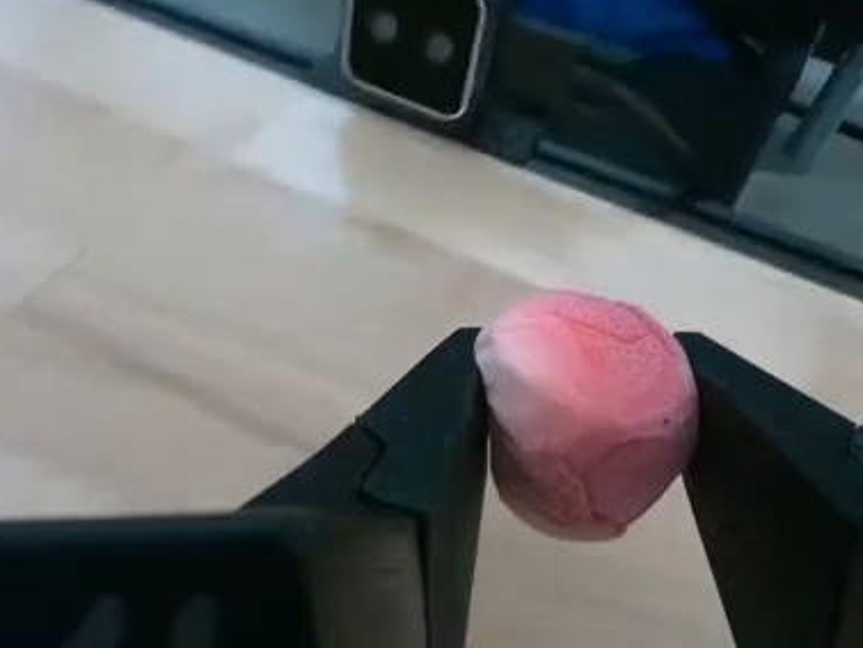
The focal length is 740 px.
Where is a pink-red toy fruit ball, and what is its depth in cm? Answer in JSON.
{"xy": [584, 411], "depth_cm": 8.5}
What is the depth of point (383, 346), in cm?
17.3
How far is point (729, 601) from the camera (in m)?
0.09
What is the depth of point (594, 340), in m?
0.09
